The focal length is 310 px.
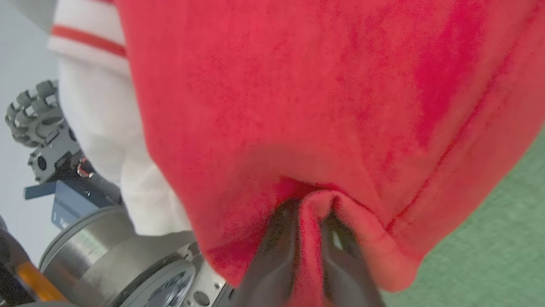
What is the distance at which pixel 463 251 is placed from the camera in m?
0.10

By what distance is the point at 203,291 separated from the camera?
0.32m

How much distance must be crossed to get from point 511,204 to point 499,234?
0.52 inches

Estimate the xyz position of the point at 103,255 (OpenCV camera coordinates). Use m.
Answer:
(-0.134, 0.081, 0.255)

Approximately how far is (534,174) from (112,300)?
27.8cm

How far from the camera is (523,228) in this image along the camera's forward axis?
0.284 ft

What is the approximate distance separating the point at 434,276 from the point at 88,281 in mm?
252

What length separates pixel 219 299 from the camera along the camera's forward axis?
31.4 centimetres

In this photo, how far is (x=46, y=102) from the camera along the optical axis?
0.36 m

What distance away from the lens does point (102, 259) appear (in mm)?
254

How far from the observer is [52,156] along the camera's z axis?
0.38 meters

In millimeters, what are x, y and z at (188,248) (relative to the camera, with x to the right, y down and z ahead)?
(-76, 85, 285)

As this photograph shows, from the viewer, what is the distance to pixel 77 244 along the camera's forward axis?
262 mm

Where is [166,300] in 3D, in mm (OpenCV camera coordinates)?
(-96, 134, 288)

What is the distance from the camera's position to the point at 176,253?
27.4cm
